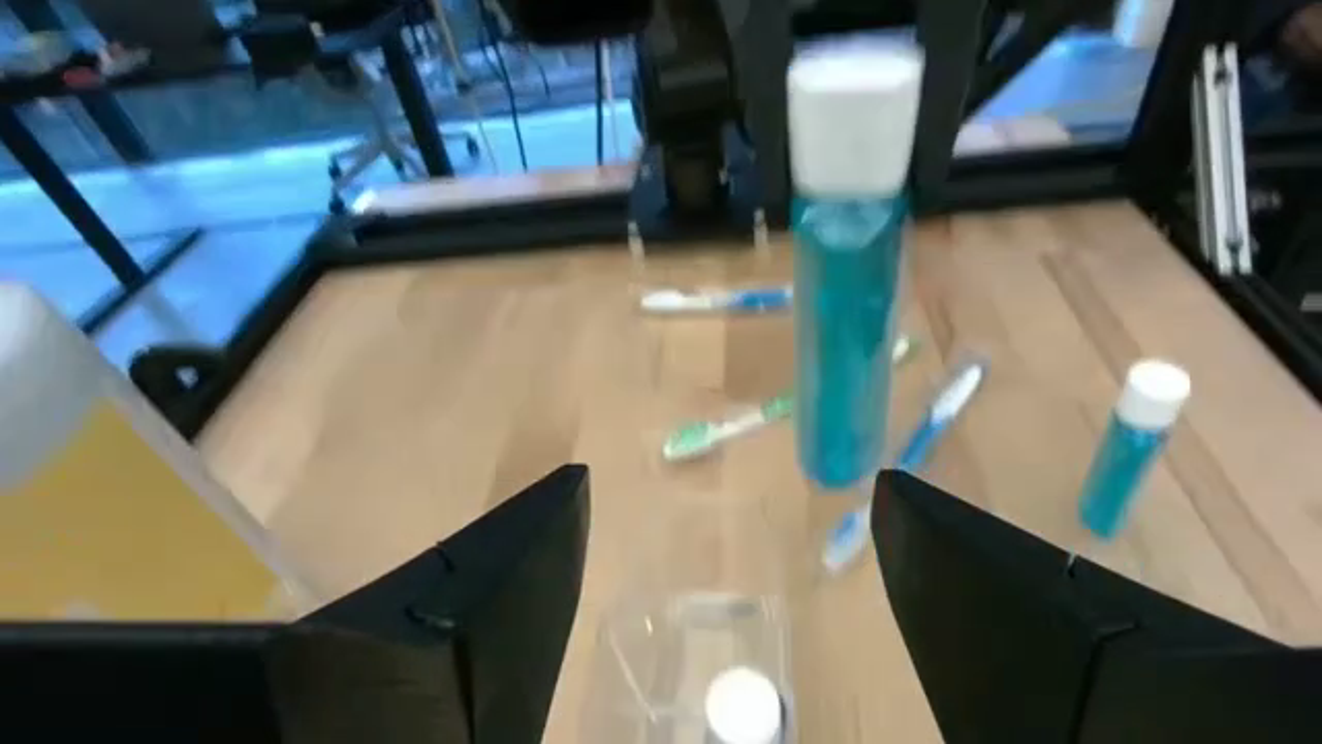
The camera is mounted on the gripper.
> Before I do anything, I need to know how wide the white cap at [856, 79] is.
My estimate is 21 millimetres.
